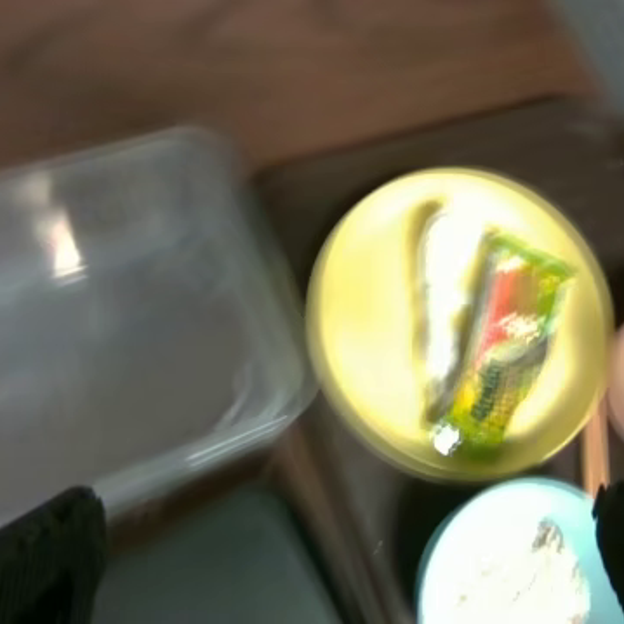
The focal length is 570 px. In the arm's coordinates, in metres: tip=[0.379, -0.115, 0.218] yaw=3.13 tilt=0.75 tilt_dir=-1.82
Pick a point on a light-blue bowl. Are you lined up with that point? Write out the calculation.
Light-blue bowl: pixel (525, 496)
Going straight down, the gripper lands at: (253, 480)
Offset right in the picture ~ 0.150 m
Offset up in the picture ~ -0.007 m
Picture right, in the arm's axes = (cos(yaw), sin(yaw)) = (cos(3.13), sin(3.13)) = (-1.000, 0.012)
Picture up, in the arm's axes = (-sin(yaw), cos(yaw)) = (-0.012, -1.000)
Move = offset right * picture right + offset up * picture up = 0.150 * (-1.000, 0.012) + (-0.007) * (-0.012, -1.000) = (-0.150, 0.009) m
Goal = tip + move = (0.379, -0.115) + (-0.150, 0.009) = (0.229, -0.106) m
Distance to move = sqrt((-0.150)**2 + 0.009**2) = 0.150 m
Lined up (within 0.02 m)? 0.150 >= 0.02, so no
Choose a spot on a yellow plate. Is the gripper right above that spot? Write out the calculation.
Yellow plate: pixel (364, 317)
Going straight down, the gripper lands at: (253, 480)
Offset right in the picture ~ 0.061 m
Offset up in the picture ~ 0.095 m
Picture right, in the arm's axes = (cos(yaw), sin(yaw)) = (cos(3.13), sin(3.13)) = (-1.000, 0.012)
Picture up, in the arm's axes = (-sin(yaw), cos(yaw)) = (-0.012, -1.000)
Move = offset right * picture right + offset up * picture up = 0.061 * (-1.000, 0.012) + 0.095 * (-0.012, -1.000) = (-0.062, -0.094) m
Goal = tip + move = (0.379, -0.115) + (-0.062, -0.094) = (0.317, -0.209) m
Distance to move = sqrt((-0.062)**2 + (-0.094)**2) = 0.113 m
Lined up (within 0.02 m)? 0.113 >= 0.02, so no
